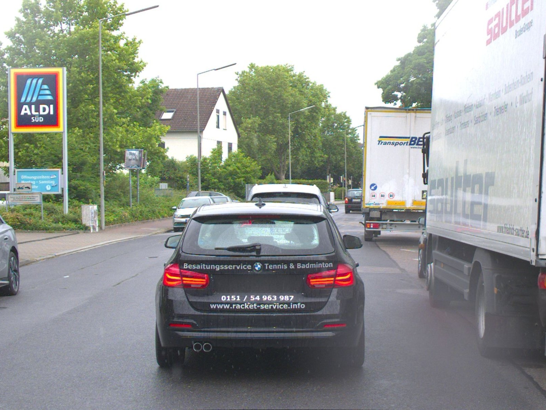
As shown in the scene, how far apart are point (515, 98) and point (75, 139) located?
3662 centimetres

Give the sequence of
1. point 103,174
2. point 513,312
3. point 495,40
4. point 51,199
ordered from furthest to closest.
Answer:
point 103,174, point 51,199, point 495,40, point 513,312

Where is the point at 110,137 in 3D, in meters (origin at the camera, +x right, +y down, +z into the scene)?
(-8.11, -3.33, 58.18)

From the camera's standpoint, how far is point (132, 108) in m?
63.7

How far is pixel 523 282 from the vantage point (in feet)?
34.0

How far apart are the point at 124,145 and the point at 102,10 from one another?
6811 mm

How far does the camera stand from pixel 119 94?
190 ft

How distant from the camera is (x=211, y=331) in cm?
911

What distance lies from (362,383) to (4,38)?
48.6 meters

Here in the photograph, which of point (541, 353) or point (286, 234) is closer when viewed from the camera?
point (286, 234)

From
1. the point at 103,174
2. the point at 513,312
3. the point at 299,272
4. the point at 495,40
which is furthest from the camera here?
the point at 103,174

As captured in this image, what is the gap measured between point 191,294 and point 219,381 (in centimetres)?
71

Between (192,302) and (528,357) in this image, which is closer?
(192,302)

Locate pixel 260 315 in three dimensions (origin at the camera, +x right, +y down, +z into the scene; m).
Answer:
(-0.10, 0.85, 9.05)

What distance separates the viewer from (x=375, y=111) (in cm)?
3202

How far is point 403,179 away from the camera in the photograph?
32.3 metres

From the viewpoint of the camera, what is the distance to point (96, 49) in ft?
182

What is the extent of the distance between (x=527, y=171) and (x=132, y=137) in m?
48.0

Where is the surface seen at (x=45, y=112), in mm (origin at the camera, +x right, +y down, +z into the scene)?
(-8745, -3514, 45065)

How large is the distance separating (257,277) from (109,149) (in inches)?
1819

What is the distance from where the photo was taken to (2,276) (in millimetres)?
17307

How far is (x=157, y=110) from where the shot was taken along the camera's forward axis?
2558 inches
